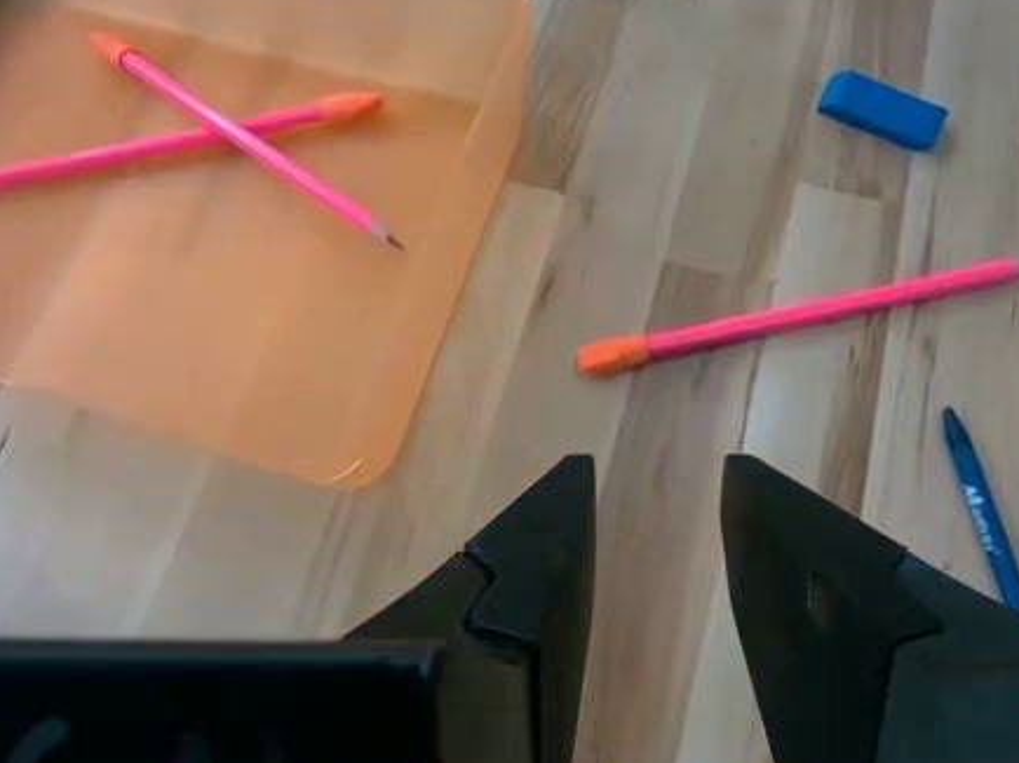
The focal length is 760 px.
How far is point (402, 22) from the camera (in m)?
0.319
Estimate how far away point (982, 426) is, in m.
0.268
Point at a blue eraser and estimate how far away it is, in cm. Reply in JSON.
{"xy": [881, 111], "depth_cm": 30.8}
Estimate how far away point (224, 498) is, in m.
0.259
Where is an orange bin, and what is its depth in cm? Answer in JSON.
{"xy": [174, 212], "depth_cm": 29.6}
